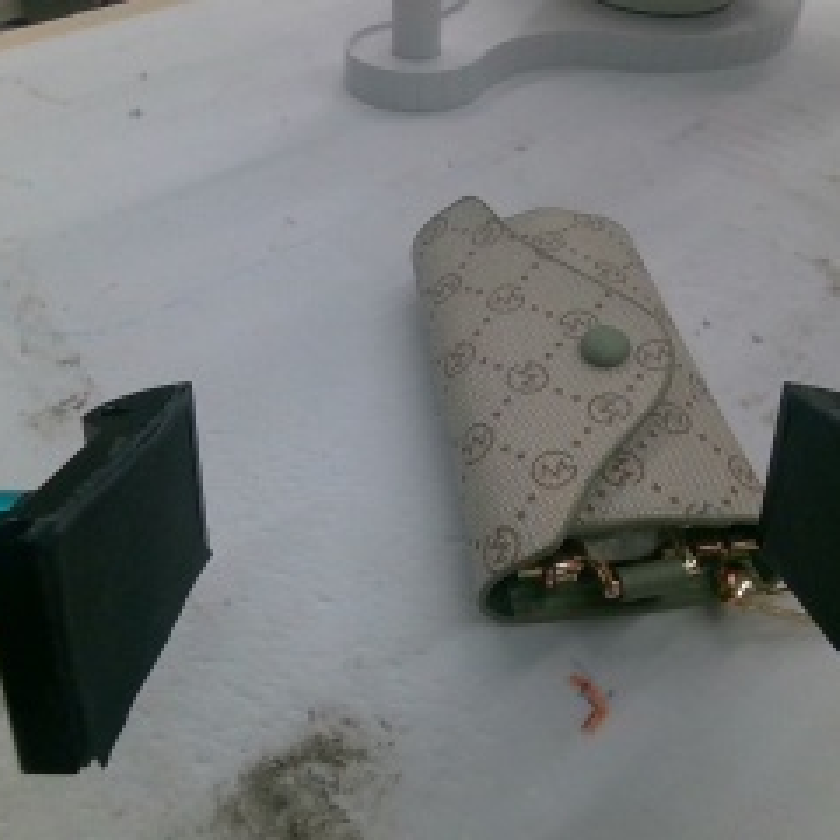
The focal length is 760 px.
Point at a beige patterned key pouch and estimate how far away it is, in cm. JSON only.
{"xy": [610, 488], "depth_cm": 14.1}
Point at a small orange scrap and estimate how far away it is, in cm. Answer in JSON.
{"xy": [582, 684], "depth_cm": 14.0}
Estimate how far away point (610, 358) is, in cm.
15.5
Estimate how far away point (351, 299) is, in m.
0.219
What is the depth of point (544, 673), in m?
0.142
